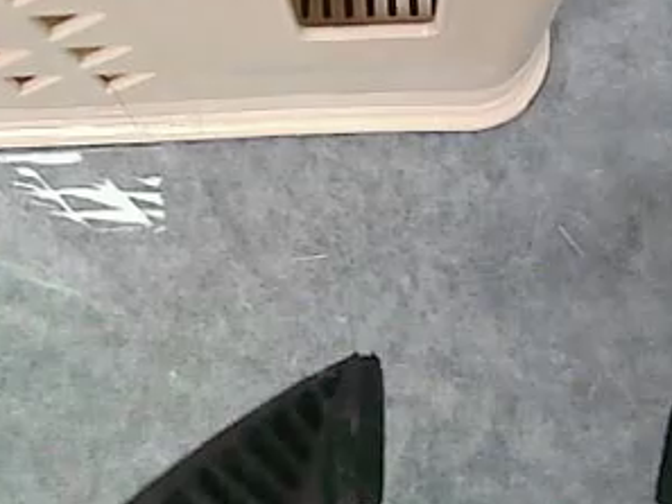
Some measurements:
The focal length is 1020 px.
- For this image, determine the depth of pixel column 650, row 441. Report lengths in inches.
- 8.3 in
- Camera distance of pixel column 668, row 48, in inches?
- 8.8 in
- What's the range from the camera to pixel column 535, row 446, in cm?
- 21.2 cm
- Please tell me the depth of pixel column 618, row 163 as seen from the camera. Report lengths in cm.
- 22.0 cm
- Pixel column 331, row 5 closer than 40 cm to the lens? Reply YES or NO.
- YES
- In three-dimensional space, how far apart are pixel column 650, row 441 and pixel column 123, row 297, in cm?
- 11.5 cm
